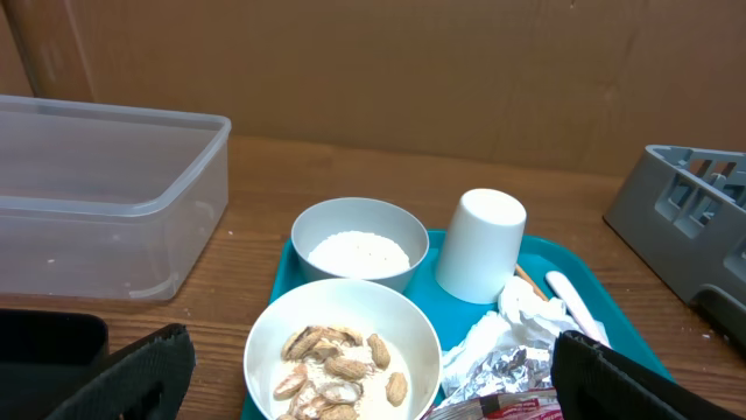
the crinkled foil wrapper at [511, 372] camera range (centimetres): 24.9
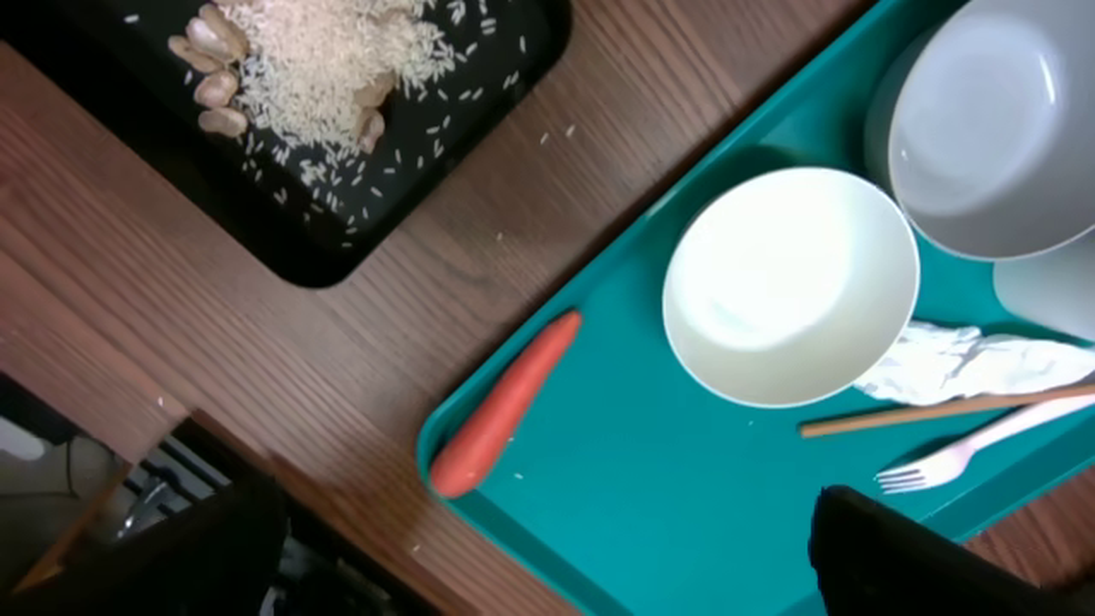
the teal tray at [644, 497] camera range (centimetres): 35.9
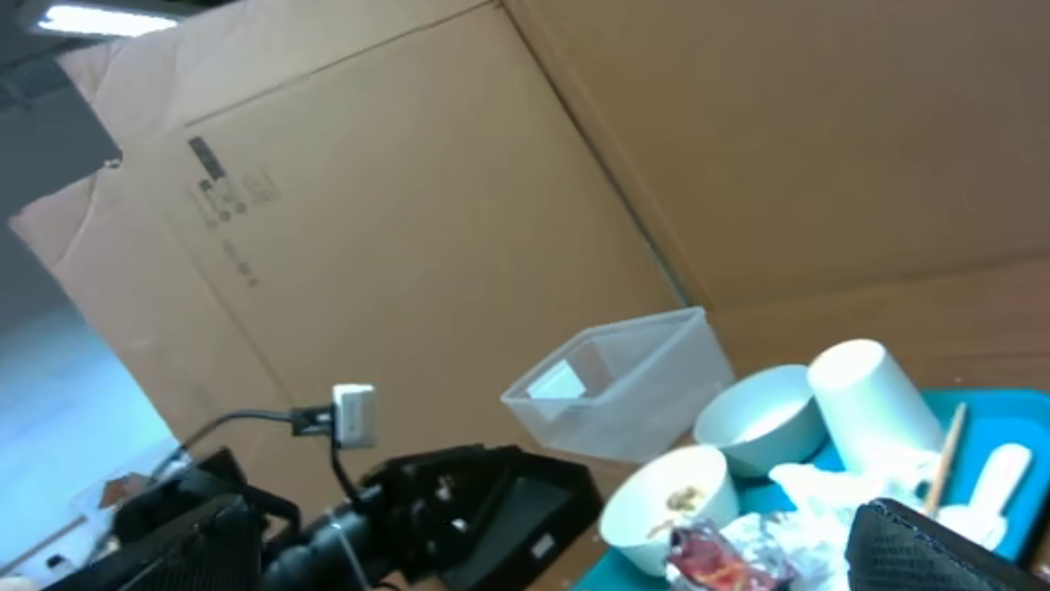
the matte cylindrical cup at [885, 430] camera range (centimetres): 43.4
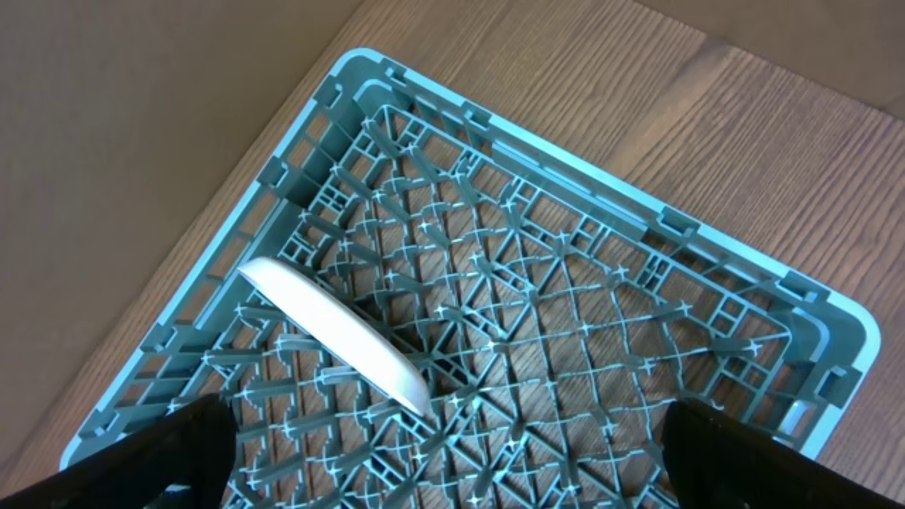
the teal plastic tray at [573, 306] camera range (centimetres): 43.7
